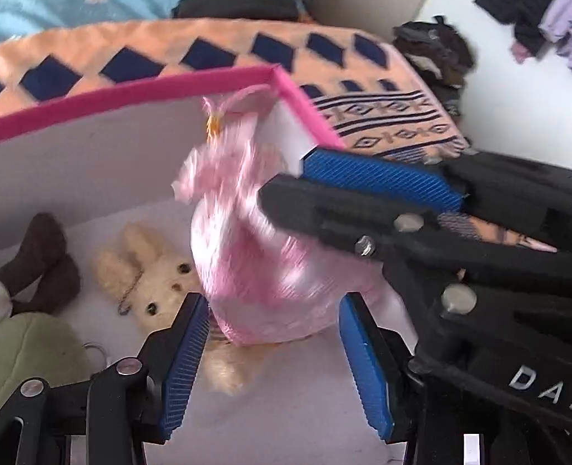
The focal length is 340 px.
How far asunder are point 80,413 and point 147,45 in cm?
34.6

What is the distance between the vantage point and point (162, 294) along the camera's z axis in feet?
0.528

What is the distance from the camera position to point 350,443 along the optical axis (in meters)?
0.185

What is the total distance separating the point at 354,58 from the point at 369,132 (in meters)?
0.144

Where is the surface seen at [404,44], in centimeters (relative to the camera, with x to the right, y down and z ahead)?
(52.4, -81.1, 126.8)

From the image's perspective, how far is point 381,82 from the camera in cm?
39.9

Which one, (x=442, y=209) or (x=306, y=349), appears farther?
(x=306, y=349)

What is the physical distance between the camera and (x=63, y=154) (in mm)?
140

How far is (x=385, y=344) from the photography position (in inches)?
3.41

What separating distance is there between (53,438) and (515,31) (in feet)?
5.214

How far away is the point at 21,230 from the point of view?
6.08 inches

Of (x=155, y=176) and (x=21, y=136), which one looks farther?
(x=155, y=176)

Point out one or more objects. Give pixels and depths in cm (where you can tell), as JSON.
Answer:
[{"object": "cream bunny", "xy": [156, 284], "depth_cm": 16.5}, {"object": "pouch", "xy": [267, 268]}]

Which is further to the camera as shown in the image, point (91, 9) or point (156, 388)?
point (91, 9)

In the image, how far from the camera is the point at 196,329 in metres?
0.099

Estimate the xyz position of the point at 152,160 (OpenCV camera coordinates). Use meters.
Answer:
(-0.077, -0.041, 0.183)

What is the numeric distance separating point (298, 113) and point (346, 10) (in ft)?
6.972

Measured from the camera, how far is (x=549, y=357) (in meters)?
0.047
